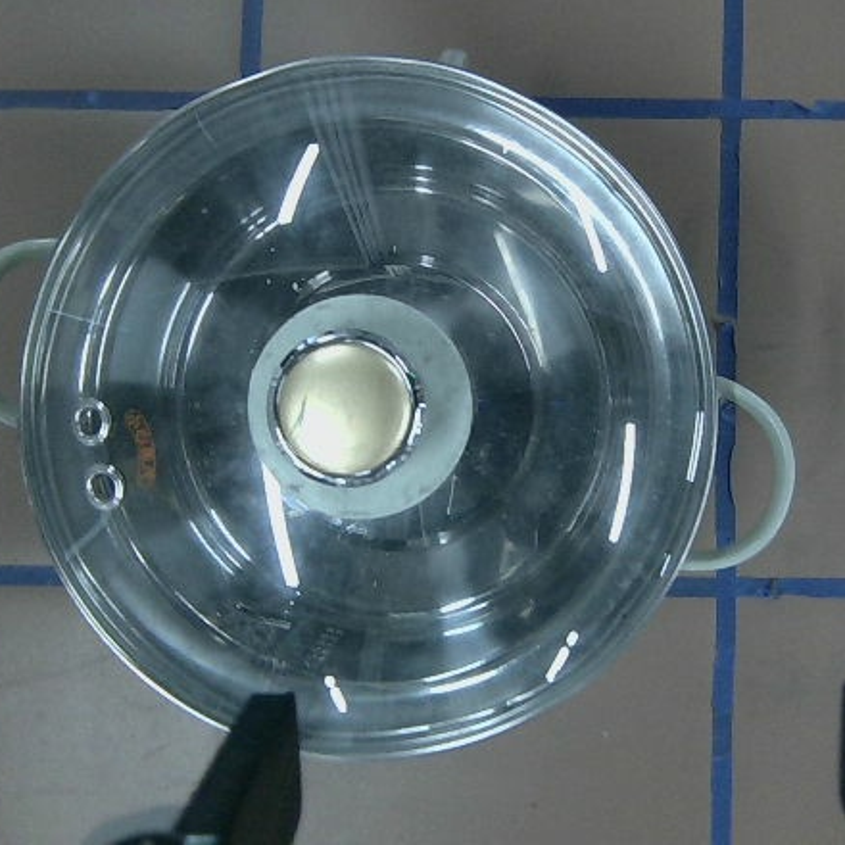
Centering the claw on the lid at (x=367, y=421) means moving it 4.9 cm left and 3.9 cm up.
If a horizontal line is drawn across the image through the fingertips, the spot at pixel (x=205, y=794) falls below it.
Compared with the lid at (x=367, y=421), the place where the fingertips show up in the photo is lower.
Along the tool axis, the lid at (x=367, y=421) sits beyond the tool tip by 9.2 cm.
